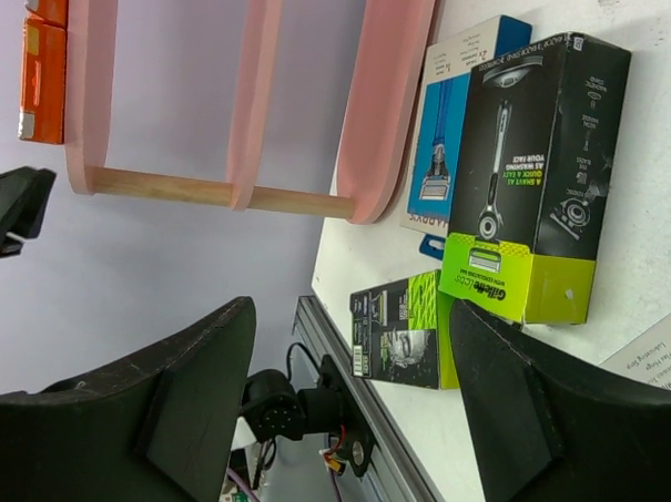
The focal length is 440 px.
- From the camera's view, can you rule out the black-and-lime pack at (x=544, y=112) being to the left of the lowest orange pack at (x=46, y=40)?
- Yes
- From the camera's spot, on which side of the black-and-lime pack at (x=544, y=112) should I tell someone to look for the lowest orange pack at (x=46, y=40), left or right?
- Left
